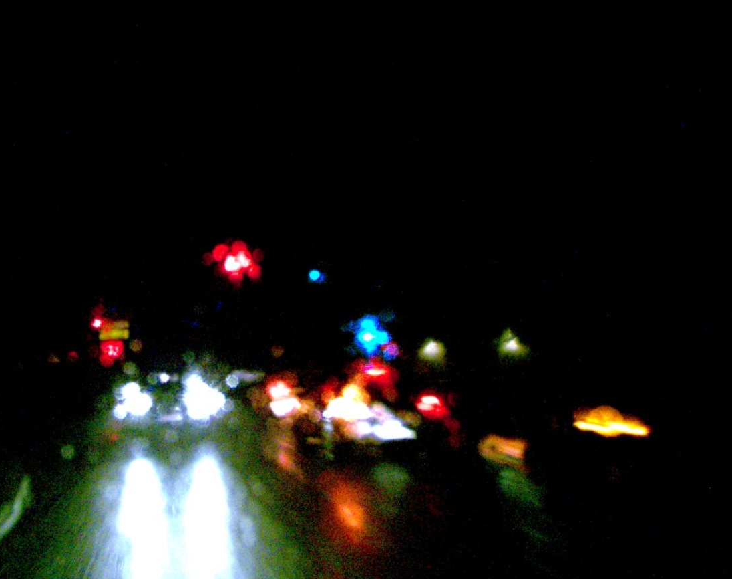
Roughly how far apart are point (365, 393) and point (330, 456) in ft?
3.83

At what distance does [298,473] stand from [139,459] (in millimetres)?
3260

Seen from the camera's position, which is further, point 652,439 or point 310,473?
point 310,473

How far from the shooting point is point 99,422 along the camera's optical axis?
1724 cm

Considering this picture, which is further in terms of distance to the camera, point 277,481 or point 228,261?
point 228,261

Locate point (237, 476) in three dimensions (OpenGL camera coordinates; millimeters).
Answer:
(-1834, -2778, -8877)

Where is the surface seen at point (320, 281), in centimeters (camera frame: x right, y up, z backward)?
(-198, 44, -2786)

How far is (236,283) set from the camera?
26533mm

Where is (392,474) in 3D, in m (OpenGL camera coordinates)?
(0.40, -2.70, -9.29)

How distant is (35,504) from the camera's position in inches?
261

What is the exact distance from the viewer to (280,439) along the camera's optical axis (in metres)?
13.4

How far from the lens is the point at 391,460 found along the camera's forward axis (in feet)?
30.7

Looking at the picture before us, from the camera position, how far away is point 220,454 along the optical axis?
11.0 meters

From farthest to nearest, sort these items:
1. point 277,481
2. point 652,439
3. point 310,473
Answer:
point 310,473 → point 277,481 → point 652,439

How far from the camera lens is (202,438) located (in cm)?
1351

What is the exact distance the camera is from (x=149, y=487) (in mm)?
7826

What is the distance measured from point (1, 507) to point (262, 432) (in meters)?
8.95

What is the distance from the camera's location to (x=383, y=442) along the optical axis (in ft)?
30.8

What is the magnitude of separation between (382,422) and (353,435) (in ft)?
1.56

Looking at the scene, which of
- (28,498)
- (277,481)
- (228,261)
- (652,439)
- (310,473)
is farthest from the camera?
(228,261)

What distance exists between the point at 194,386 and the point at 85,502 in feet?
22.4

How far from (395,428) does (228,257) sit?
18417 millimetres
